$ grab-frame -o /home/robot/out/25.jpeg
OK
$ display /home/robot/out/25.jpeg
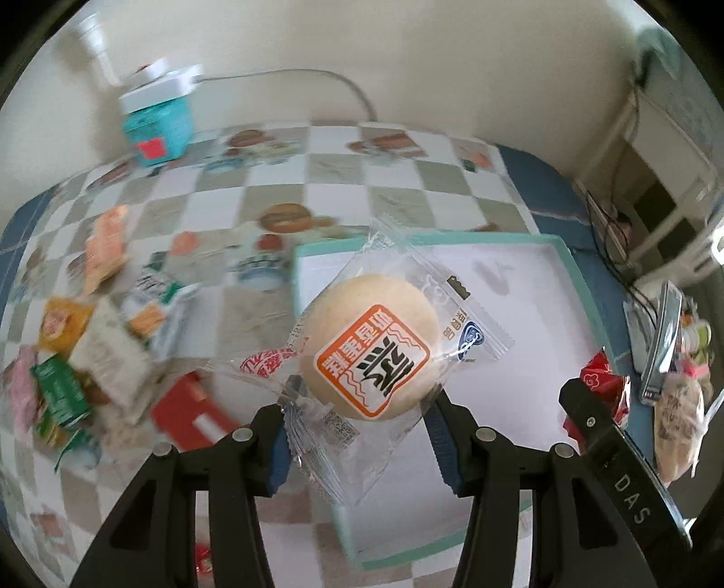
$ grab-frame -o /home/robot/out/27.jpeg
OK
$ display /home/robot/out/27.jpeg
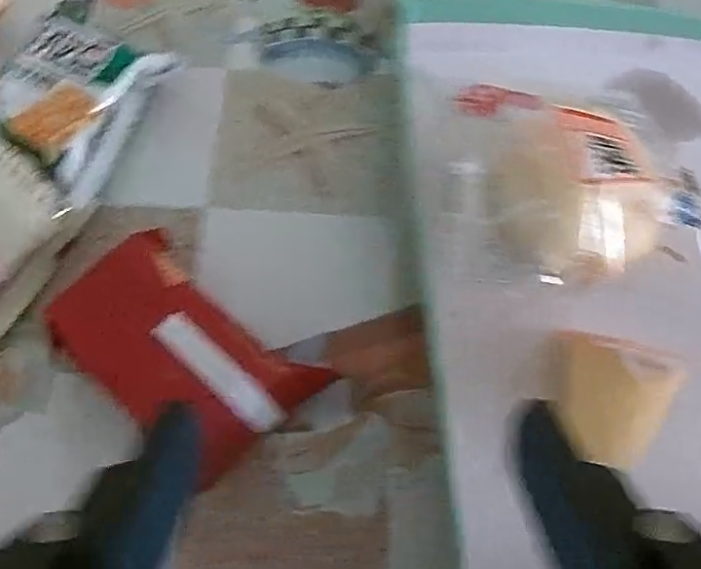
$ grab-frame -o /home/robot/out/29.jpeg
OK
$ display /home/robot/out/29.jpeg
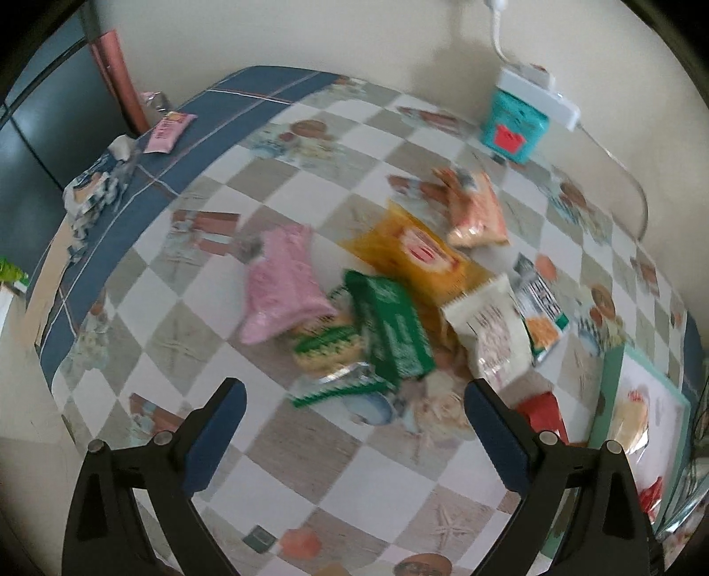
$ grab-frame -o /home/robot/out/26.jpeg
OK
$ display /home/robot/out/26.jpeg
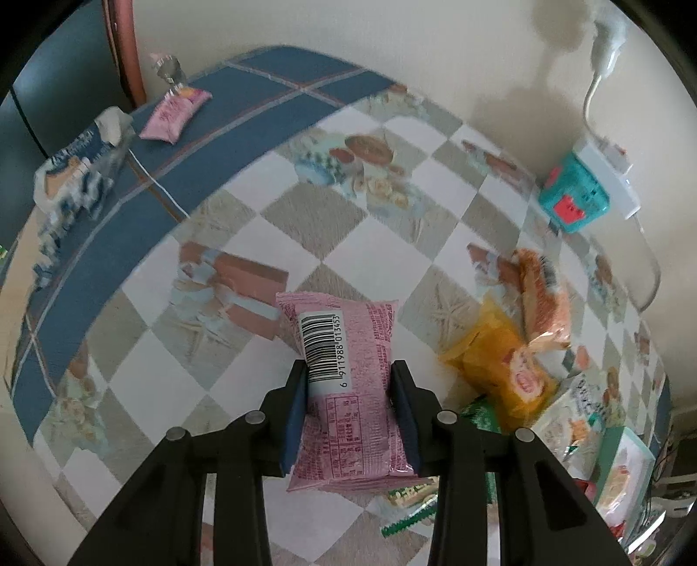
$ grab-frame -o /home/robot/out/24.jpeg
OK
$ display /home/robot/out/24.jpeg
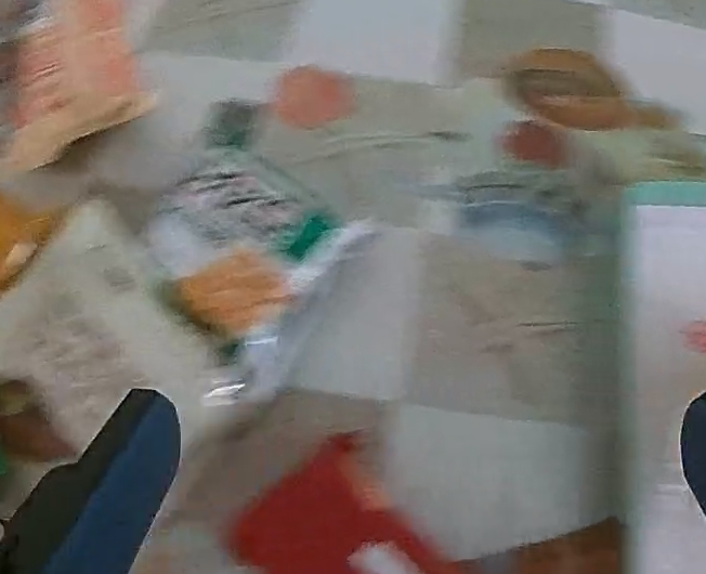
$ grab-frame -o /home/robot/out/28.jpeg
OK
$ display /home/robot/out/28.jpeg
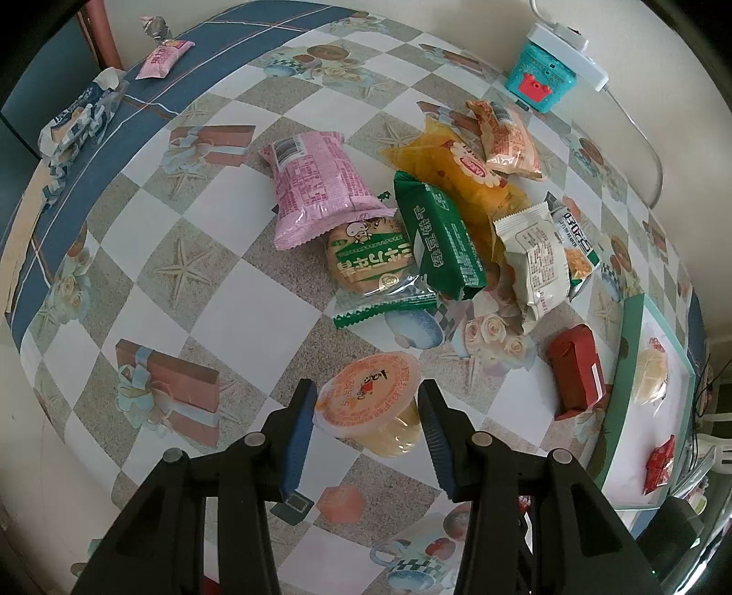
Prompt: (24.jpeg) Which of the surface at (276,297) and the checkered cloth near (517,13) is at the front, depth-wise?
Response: the surface at (276,297)

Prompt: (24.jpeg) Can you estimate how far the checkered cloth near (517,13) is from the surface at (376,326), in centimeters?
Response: approximately 14.8 cm

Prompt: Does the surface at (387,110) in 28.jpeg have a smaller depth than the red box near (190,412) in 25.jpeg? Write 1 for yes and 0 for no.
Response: 0

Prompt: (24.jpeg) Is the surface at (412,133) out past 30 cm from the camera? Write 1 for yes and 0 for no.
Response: 0

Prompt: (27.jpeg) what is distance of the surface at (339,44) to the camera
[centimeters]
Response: approximately 22.3 cm

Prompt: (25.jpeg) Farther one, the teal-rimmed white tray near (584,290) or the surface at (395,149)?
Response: the surface at (395,149)

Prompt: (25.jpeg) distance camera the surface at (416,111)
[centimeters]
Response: approximately 33.0 cm

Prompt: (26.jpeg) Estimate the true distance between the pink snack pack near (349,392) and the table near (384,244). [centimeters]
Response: approximately 13.5 cm

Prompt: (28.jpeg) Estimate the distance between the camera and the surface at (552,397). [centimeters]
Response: approximately 18.2 cm

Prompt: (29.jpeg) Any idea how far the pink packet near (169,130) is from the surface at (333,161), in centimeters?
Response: approximately 26.8 cm

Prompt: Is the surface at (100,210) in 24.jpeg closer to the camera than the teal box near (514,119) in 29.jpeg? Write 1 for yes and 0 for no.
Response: 1

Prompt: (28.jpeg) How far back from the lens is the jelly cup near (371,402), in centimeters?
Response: approximately 10.4 cm

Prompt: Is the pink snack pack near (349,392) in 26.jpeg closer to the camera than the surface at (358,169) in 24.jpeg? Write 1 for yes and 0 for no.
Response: 1

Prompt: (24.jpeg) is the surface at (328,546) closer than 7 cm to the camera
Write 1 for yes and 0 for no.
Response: 0

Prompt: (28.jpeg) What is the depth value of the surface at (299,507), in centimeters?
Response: approximately 14.3 cm

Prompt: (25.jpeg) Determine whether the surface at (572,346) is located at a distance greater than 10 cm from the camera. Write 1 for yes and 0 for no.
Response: 1

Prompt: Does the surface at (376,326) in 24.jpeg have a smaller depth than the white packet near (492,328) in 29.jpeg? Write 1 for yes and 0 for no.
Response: 0

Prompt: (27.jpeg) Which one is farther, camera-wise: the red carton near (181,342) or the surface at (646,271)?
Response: the surface at (646,271)

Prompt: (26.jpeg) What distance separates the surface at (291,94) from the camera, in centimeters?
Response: approximately 25.9 cm

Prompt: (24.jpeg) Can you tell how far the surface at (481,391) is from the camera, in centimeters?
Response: approximately 20.9 cm

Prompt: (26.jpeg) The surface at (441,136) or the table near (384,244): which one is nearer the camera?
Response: the table near (384,244)

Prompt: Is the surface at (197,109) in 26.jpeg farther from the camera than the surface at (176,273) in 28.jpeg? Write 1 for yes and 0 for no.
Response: 1

